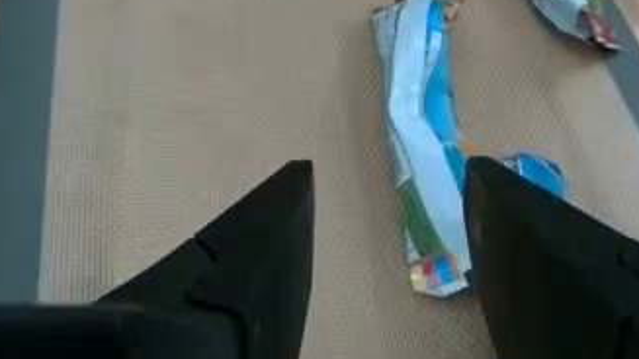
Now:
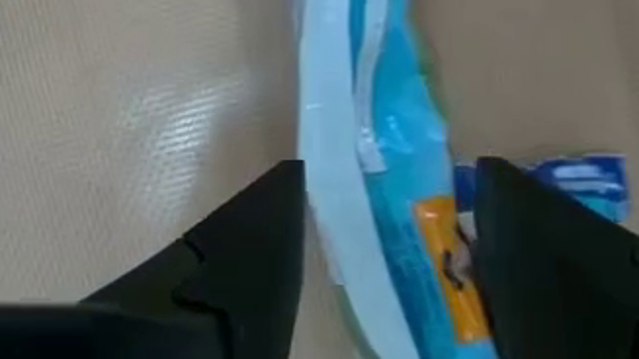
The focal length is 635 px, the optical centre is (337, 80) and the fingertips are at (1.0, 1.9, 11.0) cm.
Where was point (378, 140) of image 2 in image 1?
[427, 120]
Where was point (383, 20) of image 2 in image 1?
[440, 46]
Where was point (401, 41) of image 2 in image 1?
[442, 70]
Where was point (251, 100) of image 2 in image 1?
[343, 109]
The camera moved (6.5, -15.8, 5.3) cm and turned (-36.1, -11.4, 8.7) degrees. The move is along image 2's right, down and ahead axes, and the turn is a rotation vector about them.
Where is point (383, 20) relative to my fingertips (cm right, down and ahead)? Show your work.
Same point in image 1: (440, 46)
Lens distortion: small
Corrected for the turn = (440, 46) rotated by (36.1, 11.4, -8.7) degrees = (587, -494)
Parallax in y = -494 − 20 = -514 px
Pixels from centre = -494 − 80 = -574 px
Depth = (focal length × move down − pixels from centre × move ahead) / parallax = (635 × (-15.8) − (-574) × 5.3) / (-514) = (-10033 − (-3042.2)) / (-514) = -6990.8 / (-514) = 13.6 cm
Right of the camera = (x − centre x) × depth / focal length = (383 − 337) × 13.6 / 635 = 1.0 cm
Down from the camera = (y − centre y) × depth / focal length = (20 − 80) × 13.6 / 635 = -1.3 cm
Offset = (right, down, depth) − fingertips = (1.0, -1.3, 13.6) − (1.0, 1.9, 11.0) = (0.0, -3.2, 2.6) cm
If I closed now, would that point be between the fingertips? no
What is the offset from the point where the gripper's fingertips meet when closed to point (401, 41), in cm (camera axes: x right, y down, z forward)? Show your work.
Same point in image 1: (442, 70)
Lens distortion: small
Corrected for the turn = (442, 70) rotated by (36.1, 11.4, -8.7) degrees = (589, -453)
Parallax in y = -453 − 41 = -494 px
Pixels from centre = -453 − 80 = -533 px
Depth = (focal length × move down − pixels from centre × move ahead) / parallax = (635 × (-15.8) − (-533) × 5.3) / (-494) = (-10033 − (-2824.9)) / (-494) = -7208.1 / (-494) = 14.6 cm
Right of the camera = (x − centre x) × depth / focal length = (401 − 337) × 14.6 / 635 = 1.5 cm
Down from the camera = (y − centre y) × depth / focal length = (41 − 80) × 14.6 / 635 = -0.9 cm
Offset = (right, down, depth) − fingertips = (1.5, -0.9, 14.6) − (1.0, 1.9, 11.0) = (0.5, -2.8, 3.6) cm
If I closed now, would that point be between the fingertips? no
